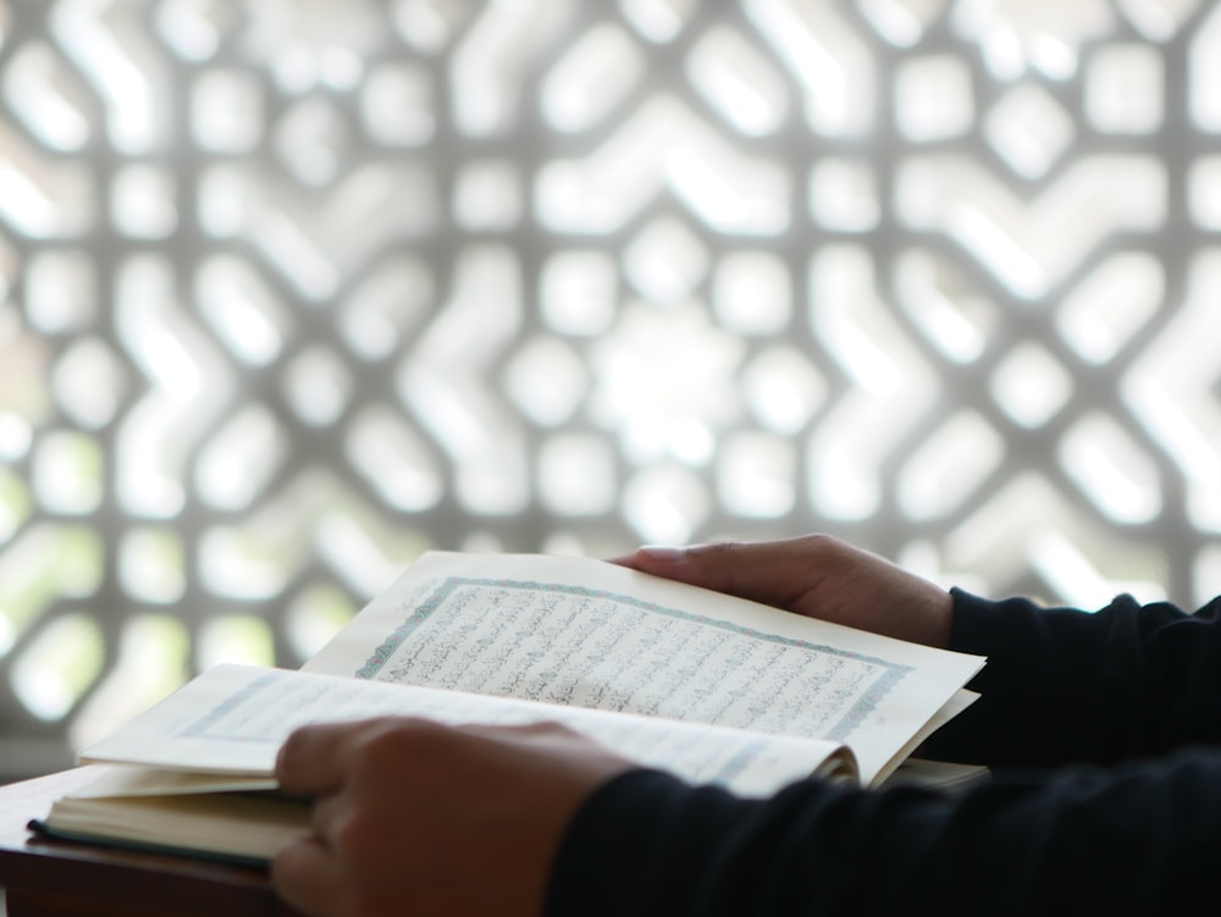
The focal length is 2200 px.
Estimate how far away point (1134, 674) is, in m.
0.856
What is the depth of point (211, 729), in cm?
75.1
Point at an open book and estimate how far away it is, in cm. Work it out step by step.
Pixel: (526, 669)
Edges: (79, 757), (981, 662)
Span in the image = √((981 − 79)² + (757 − 662)²) = 907 px
True span ≈ 33.0 cm
Distance = focal length × true span ÷ span in the image = 2200 × 33.0 ÷ 907 = 80.0 cm
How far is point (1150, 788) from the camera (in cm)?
64.1
